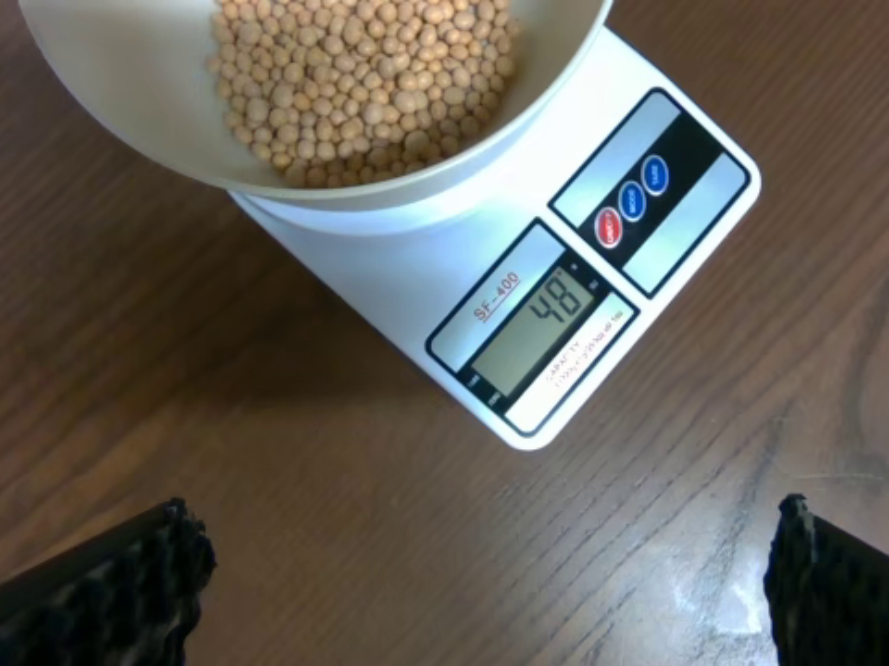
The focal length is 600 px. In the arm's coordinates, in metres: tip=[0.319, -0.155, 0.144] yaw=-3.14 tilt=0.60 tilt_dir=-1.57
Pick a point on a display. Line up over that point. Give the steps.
Display: pixel (549, 319)
Going straight down, the gripper lands at: (491, 467)
Gap right in the image ~ 0.021 m
Gap up in the image ~ 0.059 m
Image right, in the arm's axes = (cos(yaw), sin(yaw)) = (cos(-3.14), sin(-3.14)) = (-1.000, -0.002)
Image up, in the arm's axes = (-sin(yaw), cos(yaw)) = (0.002, -1.000)
Move = gap right * image right + gap up * image up = 0.021 * (-1.000, -0.002) + 0.059 * (0.002, -1.000) = (-0.021, -0.059) m
Target = tip + move = (0.319, -0.155) + (-0.021, -0.059) = (0.298, -0.214) m
Distance to move = sqrt((-0.021)**2 + (-0.059)**2) = 0.063 m
Lined up already (within 0.02 m)? 0.063 >= 0.02, so no
